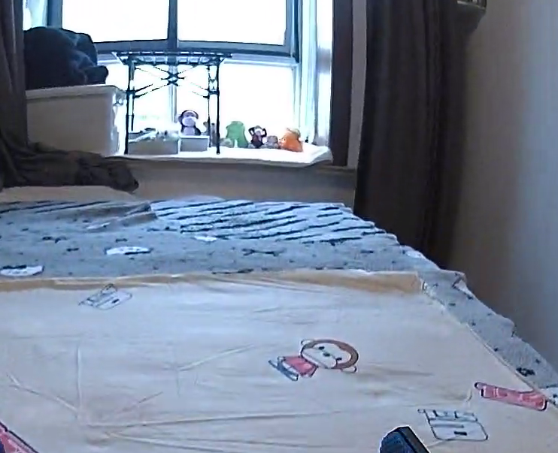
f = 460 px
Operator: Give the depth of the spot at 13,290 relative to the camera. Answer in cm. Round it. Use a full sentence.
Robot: Along the camera's viewing axis, the spot at 13,290 is 70 cm out.
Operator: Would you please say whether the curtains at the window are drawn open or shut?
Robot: Drawn open
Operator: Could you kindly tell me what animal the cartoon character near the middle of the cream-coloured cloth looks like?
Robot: It looks like a monkey.
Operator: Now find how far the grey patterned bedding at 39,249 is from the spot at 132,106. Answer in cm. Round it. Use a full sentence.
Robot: The spot at 132,106 and the grey patterned bedding at 39,249 are 137 cm apart.
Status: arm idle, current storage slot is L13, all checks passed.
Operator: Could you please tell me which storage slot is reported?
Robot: The reported storage slot is L13.
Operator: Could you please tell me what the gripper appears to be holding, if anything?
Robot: Nothing that can be seen
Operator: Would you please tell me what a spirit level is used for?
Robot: A spirit level is used to check whether a surface is perfectly horizontal or vertical.
